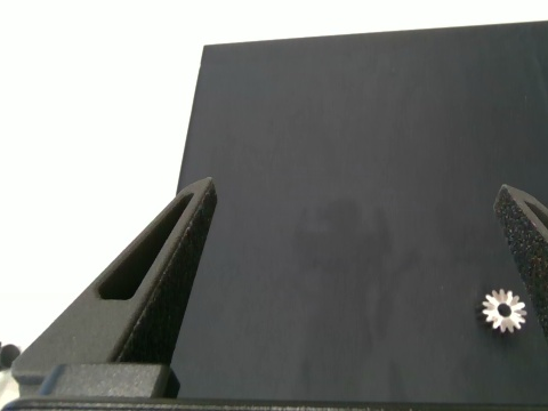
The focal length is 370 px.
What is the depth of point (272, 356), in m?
0.465
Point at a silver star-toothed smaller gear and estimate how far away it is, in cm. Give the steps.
Location: (504, 312)
Opposite edges: (483, 311), (524, 311)
Size in pixels = 524 − 483 = 41 px
Real size ≈ 5.1 cm
Depth = focal length × real size / size in pixels = 370 × 5.1 / 41 = 46.0 cm
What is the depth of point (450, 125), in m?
0.599
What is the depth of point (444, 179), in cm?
55.7
